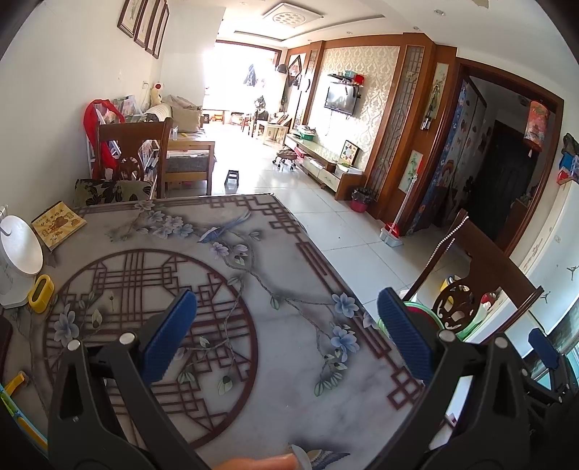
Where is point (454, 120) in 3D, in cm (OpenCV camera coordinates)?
(180.4, -115.6, 169.4)

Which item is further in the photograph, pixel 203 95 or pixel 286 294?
pixel 203 95

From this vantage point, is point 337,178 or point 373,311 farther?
point 337,178

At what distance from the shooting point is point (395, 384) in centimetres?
29.3

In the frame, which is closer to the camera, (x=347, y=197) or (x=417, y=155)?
(x=417, y=155)

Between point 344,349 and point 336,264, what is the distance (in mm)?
1436

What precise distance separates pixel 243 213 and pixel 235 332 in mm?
390

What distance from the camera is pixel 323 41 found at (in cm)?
308.0

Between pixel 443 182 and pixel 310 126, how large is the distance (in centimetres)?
261.7

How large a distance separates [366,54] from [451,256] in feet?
10.032

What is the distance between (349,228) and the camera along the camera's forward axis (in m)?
2.287

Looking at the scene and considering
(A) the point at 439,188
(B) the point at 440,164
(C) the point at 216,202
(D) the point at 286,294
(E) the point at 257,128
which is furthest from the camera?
(E) the point at 257,128

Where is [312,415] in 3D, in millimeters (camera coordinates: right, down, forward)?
(36, 280, 242)

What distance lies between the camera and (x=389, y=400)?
0.265 metres

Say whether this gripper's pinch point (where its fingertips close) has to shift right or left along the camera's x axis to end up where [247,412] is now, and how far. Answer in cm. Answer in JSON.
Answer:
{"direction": "left", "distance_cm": 5.7}

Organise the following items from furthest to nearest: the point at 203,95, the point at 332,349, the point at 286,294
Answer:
the point at 203,95 → the point at 286,294 → the point at 332,349

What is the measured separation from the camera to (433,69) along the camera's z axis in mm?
1578

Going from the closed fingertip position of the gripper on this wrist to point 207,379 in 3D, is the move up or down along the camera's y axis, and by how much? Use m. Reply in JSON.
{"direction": "down", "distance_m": 0.194}

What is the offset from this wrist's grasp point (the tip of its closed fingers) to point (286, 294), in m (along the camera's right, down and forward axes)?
(-0.003, 0.104, 0.311)

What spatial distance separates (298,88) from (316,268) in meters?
4.584

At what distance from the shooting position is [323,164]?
9.946 feet

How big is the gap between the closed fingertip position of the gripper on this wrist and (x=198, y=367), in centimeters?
26.9

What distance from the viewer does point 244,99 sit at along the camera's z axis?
472.5 cm

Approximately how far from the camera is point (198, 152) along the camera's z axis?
207.8 cm

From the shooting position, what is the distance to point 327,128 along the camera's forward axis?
11.308 ft

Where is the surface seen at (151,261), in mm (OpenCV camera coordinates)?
(-302, 77, 422)

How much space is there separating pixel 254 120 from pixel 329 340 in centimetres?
515.5
